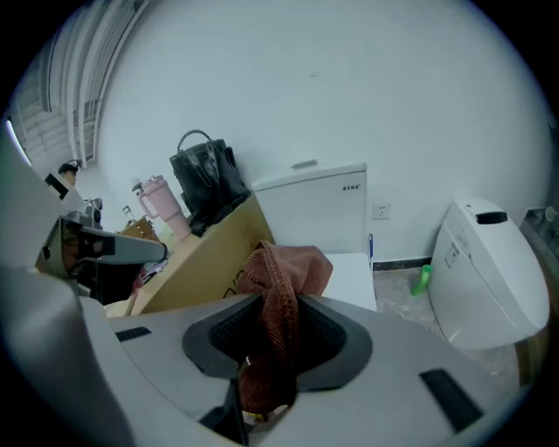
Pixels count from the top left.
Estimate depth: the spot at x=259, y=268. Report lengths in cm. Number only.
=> 11.3
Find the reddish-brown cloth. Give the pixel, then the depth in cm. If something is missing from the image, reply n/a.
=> x=281, y=278, 9.7 centimetres
